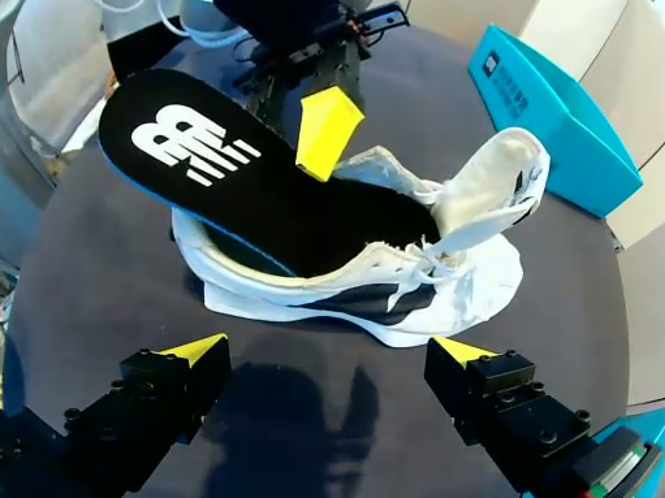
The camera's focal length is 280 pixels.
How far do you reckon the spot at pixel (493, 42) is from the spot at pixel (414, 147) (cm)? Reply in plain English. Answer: I get 36.9 centimetres.
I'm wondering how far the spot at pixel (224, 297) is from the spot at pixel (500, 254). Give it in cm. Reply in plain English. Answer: ~23.1 centimetres
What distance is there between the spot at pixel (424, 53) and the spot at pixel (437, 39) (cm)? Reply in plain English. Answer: I get 18.4 centimetres.
